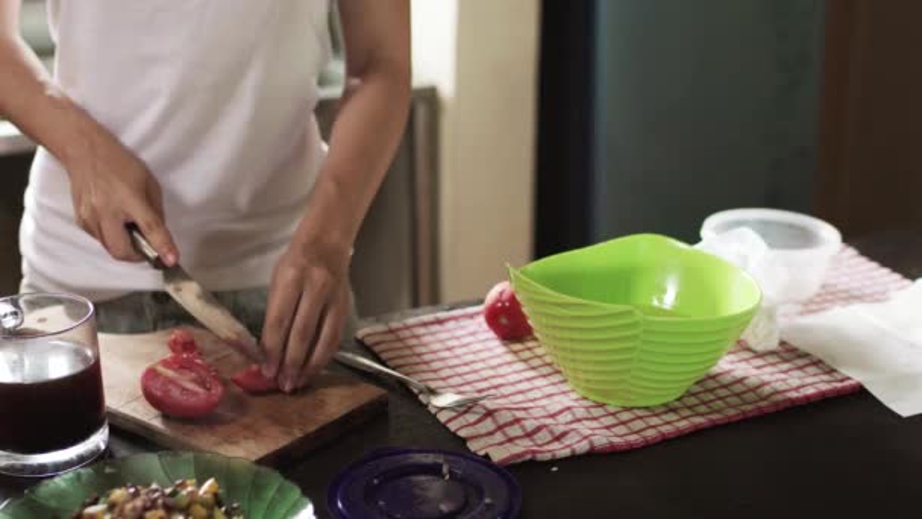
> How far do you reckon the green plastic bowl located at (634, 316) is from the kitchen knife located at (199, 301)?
approx 0.44 metres
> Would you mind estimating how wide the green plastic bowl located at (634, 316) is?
The green plastic bowl located at (634, 316): about 0.23 metres.
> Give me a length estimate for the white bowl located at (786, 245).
That's around 0.15 metres.
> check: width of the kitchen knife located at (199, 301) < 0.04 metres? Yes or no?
Yes.
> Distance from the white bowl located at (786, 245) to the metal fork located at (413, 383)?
Estimated: 0.57 metres.
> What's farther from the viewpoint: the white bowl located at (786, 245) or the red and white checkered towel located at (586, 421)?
My answer is the white bowl.
